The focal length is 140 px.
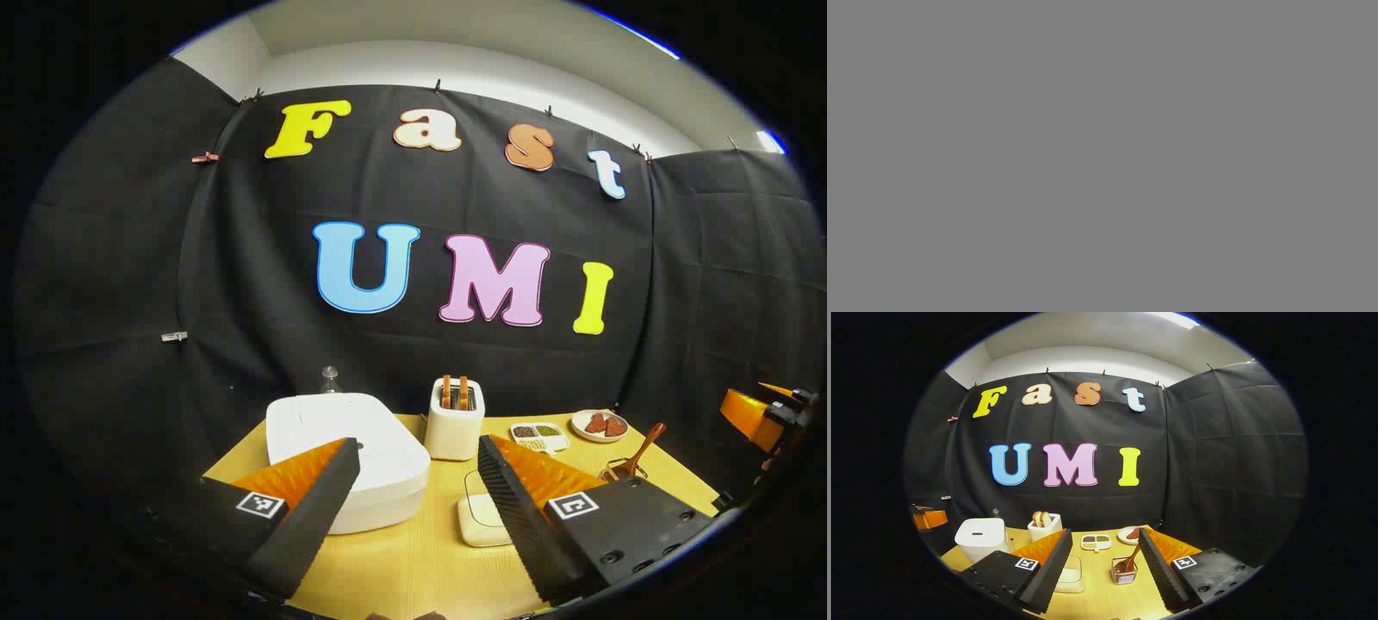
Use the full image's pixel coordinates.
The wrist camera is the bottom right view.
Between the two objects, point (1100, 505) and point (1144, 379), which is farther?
point (1144, 379)

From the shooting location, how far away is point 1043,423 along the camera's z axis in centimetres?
81.8

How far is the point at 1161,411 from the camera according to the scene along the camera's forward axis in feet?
3.859

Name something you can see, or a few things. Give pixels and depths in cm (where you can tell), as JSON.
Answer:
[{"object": "white toaster", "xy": [1044, 525], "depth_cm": 53.7}, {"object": "wire chopstick holder", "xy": [1125, 572]}, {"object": "wooden table", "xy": [1104, 598]}, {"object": "rice cooker", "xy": [980, 539]}, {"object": "plate", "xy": [1128, 535], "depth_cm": 68.8}, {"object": "white rice container", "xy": [1068, 577]}]

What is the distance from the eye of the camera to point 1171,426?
3.576 feet

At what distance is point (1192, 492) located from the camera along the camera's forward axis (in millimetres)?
854

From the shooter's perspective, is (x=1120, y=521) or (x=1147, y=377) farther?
(x=1147, y=377)

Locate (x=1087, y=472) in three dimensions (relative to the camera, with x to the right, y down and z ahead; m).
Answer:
(-0.116, 0.024, 0.906)

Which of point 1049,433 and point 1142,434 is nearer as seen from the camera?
point 1049,433

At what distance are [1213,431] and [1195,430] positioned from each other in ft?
0.520

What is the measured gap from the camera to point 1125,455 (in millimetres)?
1001

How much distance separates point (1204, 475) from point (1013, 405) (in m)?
1.506

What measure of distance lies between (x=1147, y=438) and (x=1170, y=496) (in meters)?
0.585

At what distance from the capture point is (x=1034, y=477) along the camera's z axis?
2.610 ft

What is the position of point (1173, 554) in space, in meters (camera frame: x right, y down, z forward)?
(0.053, 0.074, 0.076)

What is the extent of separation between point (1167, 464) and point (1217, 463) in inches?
19.18

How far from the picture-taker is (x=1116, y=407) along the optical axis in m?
1.015

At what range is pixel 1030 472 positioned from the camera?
78.5 cm
